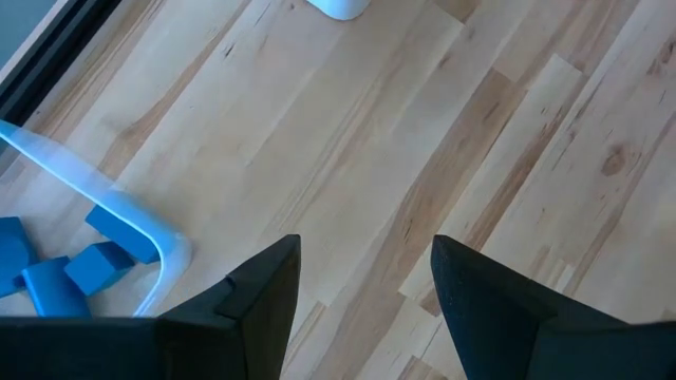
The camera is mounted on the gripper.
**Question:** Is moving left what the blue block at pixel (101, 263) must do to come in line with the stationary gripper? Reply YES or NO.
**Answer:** NO.

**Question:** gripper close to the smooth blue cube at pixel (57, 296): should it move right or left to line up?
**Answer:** Left.

